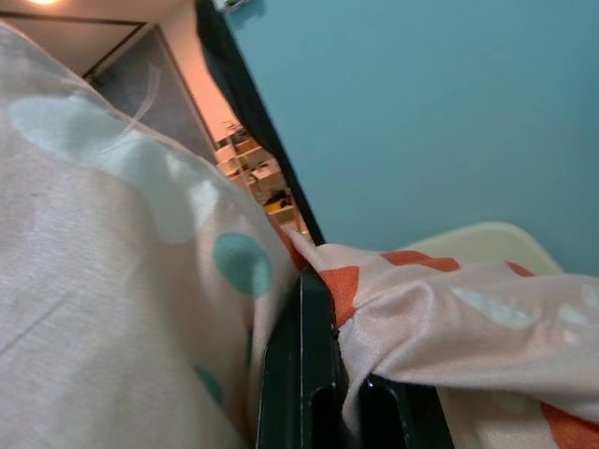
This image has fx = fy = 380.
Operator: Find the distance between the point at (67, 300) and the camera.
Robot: 6.9 centimetres
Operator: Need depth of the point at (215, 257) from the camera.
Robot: 8.5 centimetres
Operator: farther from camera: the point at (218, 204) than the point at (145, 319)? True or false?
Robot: True
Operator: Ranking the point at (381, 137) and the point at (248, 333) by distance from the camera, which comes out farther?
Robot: The point at (381, 137)
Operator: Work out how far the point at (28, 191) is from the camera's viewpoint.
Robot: 8.0 centimetres
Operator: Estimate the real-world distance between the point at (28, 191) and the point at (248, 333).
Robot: 5.6 centimetres
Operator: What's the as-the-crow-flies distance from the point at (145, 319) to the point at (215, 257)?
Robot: 2.1 centimetres
